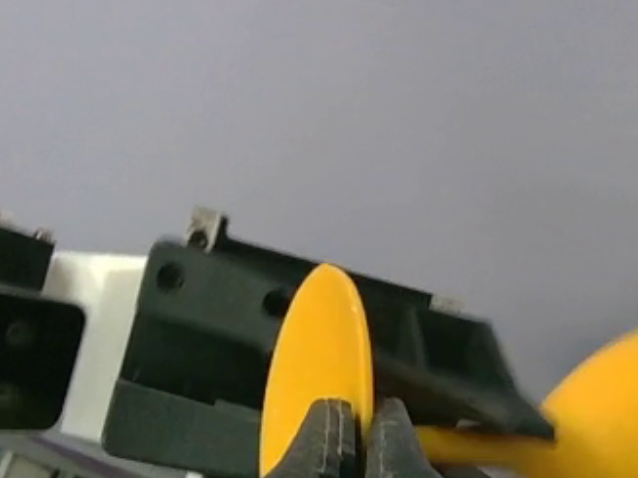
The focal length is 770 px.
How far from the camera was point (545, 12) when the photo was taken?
0.585 m

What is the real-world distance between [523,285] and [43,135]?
0.424 meters

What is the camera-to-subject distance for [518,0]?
58.1 centimetres

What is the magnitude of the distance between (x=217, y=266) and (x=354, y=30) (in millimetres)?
409

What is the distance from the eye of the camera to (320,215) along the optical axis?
2.149ft

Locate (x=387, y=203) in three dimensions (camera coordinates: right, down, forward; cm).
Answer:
(5.9, -2.9, 65.2)

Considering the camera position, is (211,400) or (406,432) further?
(211,400)

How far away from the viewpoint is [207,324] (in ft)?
0.696

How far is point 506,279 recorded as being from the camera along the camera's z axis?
2.276ft

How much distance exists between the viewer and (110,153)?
0.623 metres

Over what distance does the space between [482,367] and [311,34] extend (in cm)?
42.7

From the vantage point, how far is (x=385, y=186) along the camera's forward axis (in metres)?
0.645

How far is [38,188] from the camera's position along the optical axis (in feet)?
2.081

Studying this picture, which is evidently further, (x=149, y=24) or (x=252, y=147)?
(x=252, y=147)

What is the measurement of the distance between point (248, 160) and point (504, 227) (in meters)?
0.228

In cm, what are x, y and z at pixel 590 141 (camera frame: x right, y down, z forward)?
(22.8, -8.2, 63.4)

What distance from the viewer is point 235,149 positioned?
0.625m

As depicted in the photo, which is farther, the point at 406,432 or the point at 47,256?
the point at 47,256

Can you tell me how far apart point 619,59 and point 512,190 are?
134 mm

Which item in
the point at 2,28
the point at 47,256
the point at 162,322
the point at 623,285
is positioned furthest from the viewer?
the point at 623,285

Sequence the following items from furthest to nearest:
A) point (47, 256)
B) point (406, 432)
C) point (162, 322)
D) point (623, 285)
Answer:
1. point (623, 285)
2. point (47, 256)
3. point (162, 322)
4. point (406, 432)

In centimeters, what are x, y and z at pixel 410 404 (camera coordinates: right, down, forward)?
(2.1, 3.8, 17.0)

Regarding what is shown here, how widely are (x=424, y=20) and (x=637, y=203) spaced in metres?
0.254
